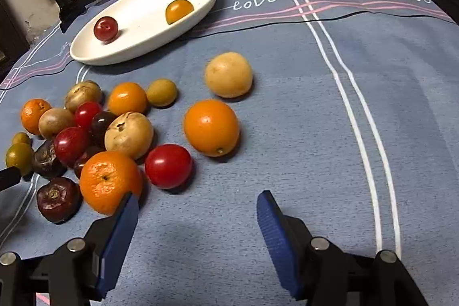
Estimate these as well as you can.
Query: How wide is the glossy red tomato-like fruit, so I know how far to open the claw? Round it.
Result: Roughly 3 centimetres
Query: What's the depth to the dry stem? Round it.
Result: Roughly 18 centimetres
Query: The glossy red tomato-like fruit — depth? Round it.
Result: Roughly 15 centimetres
